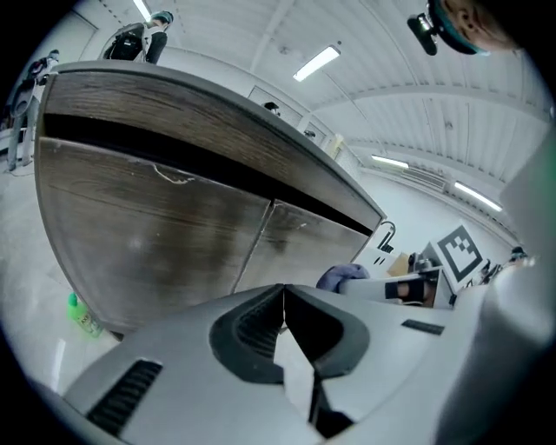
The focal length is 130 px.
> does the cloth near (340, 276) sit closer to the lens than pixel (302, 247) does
yes
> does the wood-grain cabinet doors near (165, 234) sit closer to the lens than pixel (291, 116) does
yes
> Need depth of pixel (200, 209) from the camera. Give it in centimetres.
14.4 cm
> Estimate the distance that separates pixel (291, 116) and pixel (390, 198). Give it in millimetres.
3919 mm
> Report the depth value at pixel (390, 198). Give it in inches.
135.0 in
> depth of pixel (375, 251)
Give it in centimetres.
100.4 cm
